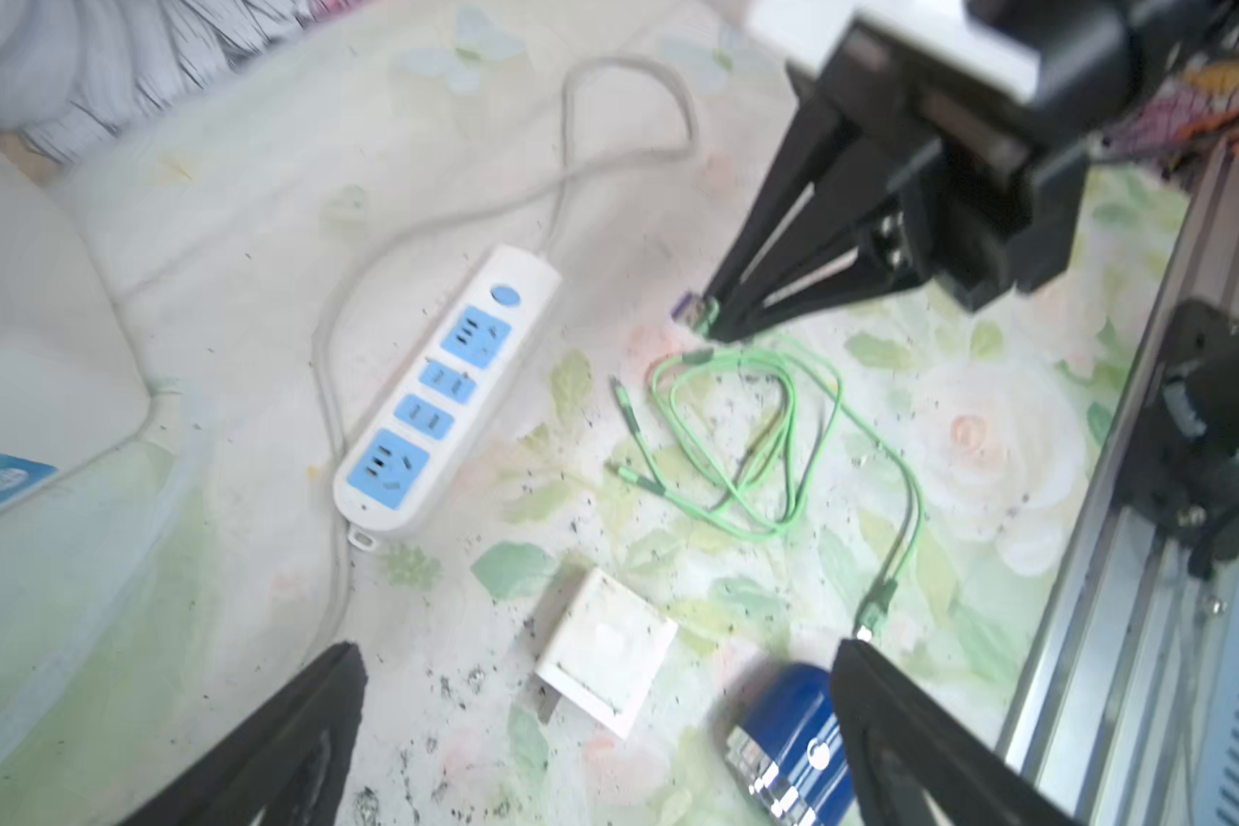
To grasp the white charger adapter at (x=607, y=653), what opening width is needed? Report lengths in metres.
0.055
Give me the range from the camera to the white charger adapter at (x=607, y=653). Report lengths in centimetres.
24.3
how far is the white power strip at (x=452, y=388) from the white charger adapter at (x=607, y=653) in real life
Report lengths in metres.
0.164
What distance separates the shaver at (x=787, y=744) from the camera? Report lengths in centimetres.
23.0
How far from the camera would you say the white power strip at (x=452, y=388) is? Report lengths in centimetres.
29.2
